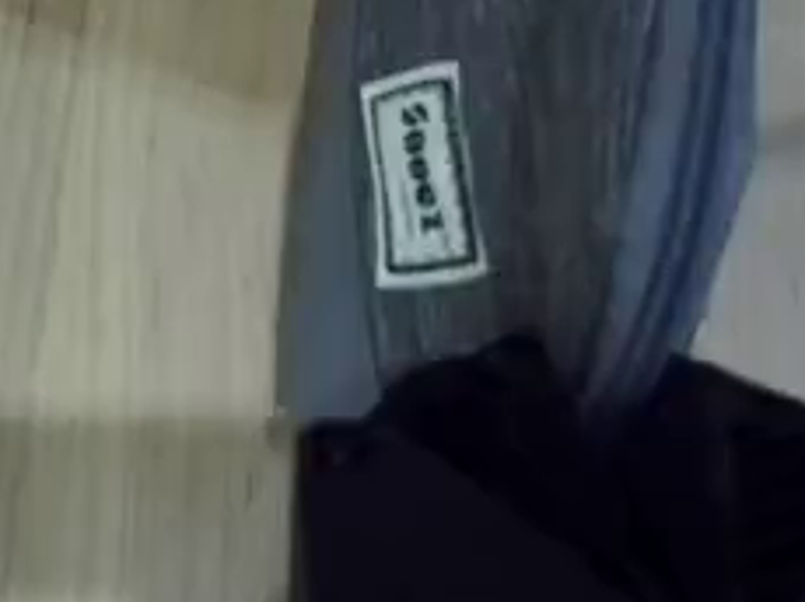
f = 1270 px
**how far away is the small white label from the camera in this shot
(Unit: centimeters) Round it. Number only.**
21

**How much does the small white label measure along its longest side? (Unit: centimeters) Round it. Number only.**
4

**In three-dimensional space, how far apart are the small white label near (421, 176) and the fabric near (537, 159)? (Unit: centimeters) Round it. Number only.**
2

